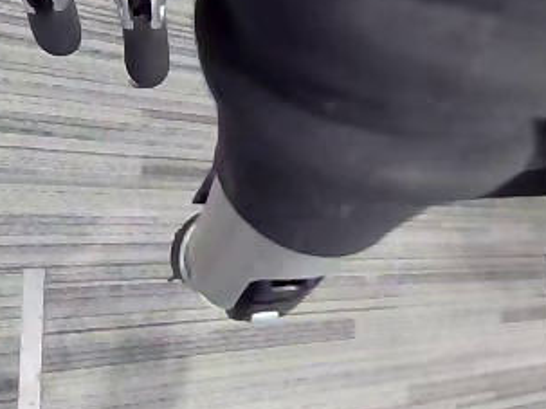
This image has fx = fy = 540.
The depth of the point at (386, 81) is 6.3 centimetres.
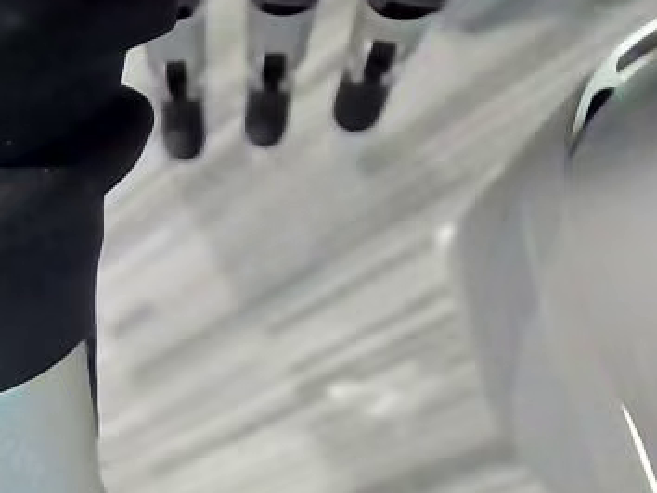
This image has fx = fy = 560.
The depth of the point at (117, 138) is 5.9 centimetres.
